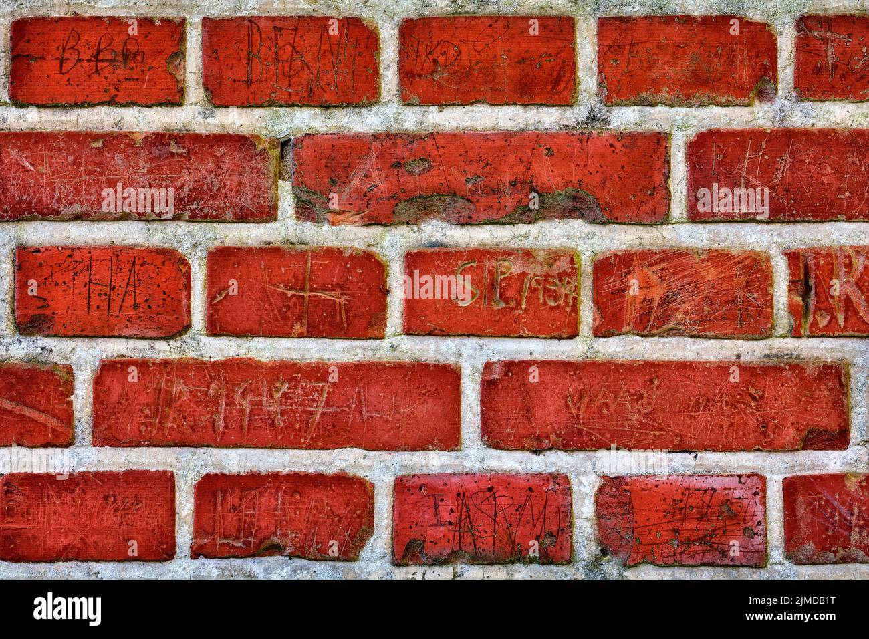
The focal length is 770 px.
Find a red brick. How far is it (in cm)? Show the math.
Pixel: (480, 178)
Edges: (285, 170), (668, 176)
Span in pixels = sqrt((668 - 285)^2 + (176 - 170)^2) = 383 px
True span: about 23.3 cm
Distance = focal length * true span / span in pixels = 770 * 23.3 / 383 = 46.8 cm
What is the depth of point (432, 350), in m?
0.470
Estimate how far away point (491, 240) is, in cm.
47.1
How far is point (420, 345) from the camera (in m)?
0.470
